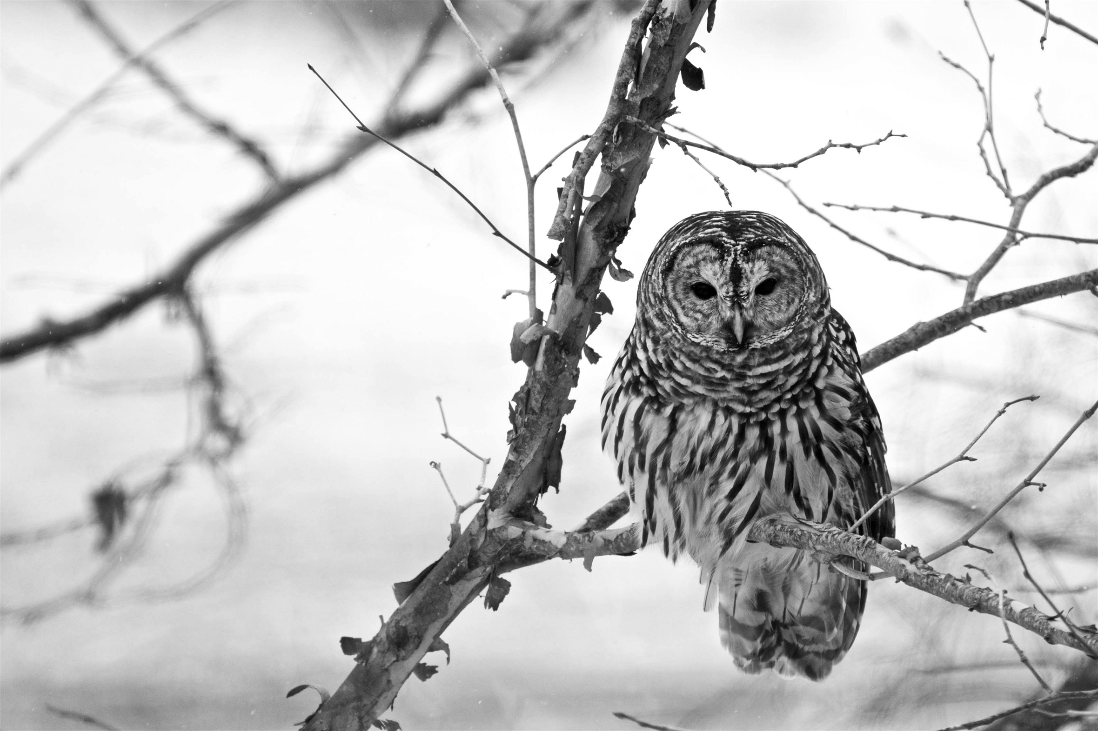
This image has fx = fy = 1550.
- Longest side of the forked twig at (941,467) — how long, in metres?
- 0.17m.
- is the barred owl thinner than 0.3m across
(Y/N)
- Y.
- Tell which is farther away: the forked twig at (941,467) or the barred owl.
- The barred owl.
